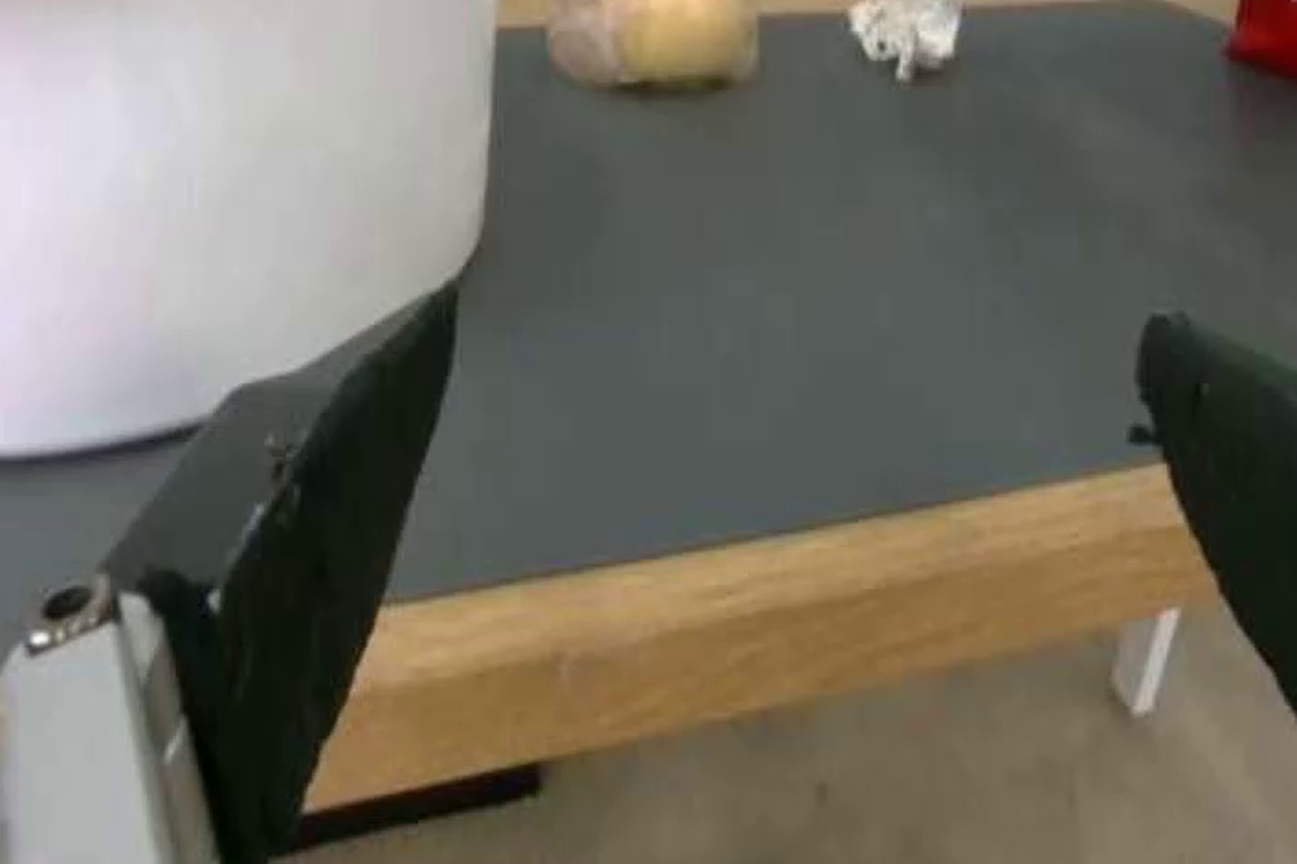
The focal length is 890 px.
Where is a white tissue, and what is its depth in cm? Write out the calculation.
Position in the image: (912, 30)
Endpoints: (862, 47), (960, 12)
Apparent size = √((960 − 862)² + (47 − 12)²) = 104 px
Real size ≈ 5.3 cm
Depth = focal length × real size / apparent size = 890 × 5.3 / 104 = 45.4 cm
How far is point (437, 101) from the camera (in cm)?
24.1
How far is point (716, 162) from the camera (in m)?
0.368
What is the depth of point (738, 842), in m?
1.043
